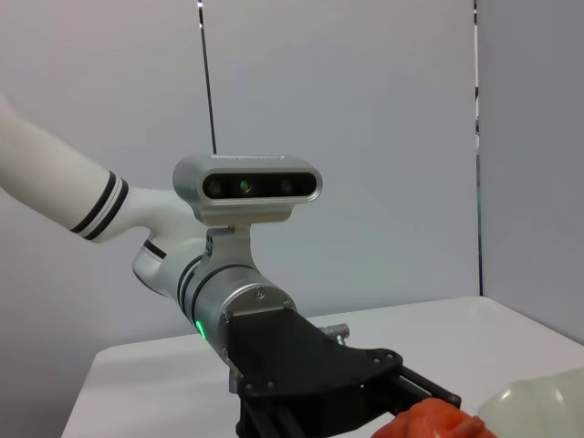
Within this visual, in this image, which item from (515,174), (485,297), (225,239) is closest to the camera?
(225,239)

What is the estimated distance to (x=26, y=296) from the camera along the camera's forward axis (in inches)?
31.20

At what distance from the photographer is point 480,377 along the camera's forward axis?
615mm

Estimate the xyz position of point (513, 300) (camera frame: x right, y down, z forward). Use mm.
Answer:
(318, 119, 825)

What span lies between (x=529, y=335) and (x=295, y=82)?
0.474m

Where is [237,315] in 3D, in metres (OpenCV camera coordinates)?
(-0.035, 0.055, 0.318)

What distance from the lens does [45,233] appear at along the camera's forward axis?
0.786m

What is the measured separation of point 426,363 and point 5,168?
49.1 cm

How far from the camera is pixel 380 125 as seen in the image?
0.844m

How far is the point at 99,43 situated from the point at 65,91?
8.1cm

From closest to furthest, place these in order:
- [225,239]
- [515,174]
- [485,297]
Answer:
[225,239], [515,174], [485,297]

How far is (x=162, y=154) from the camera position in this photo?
801 millimetres

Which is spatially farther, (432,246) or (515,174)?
(432,246)

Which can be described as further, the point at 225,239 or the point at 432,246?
the point at 432,246

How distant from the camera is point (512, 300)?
0.828 metres

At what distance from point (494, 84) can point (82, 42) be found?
0.582 metres

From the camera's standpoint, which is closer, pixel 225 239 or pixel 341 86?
pixel 225 239

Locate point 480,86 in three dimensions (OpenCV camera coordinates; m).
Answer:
(0.277, -0.204, 0.846)

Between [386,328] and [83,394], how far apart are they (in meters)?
0.401

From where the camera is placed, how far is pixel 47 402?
81.8 centimetres

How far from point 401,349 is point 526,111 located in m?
0.357

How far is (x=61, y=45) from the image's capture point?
75.7 cm

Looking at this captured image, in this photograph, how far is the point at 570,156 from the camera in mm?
671
